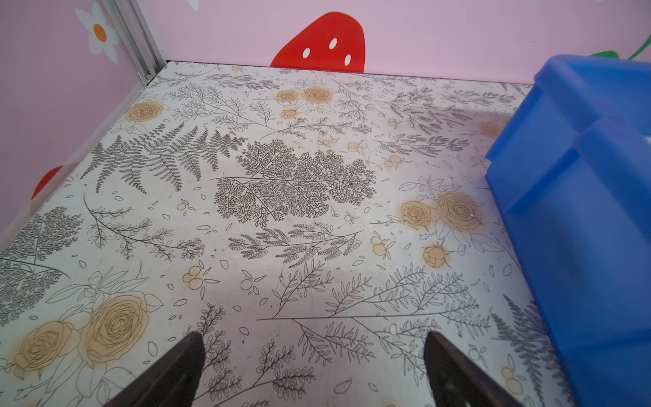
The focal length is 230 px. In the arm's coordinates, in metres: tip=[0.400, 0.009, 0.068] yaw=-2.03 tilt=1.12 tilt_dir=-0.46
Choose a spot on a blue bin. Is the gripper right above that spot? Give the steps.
Blue bin: at (568, 175)
Going straight down, the gripper lands at: (314, 363)
Offset right in the picture ~ 0.161 m
Offset up in the picture ~ 0.086 m
Picture right, in the arm's axes = (cos(yaw), sin(yaw)) = (cos(-2.03), sin(-2.03)) = (-0.443, -0.896)
Picture up, in the arm's axes = (-sin(yaw), cos(yaw)) = (0.896, -0.443)
Move = offset right * picture right + offset up * picture up = 0.161 * (-0.443, -0.896) + 0.086 * (0.896, -0.443) = (0.006, -0.182) m
Goal = tip + move = (0.400, 0.009) + (0.006, -0.182) = (0.406, -0.173) m
Length of the move = sqrt(0.006**2 + (-0.182)**2) = 0.182 m
Lined up (within 0.02 m)? 0.182 >= 0.02, so no
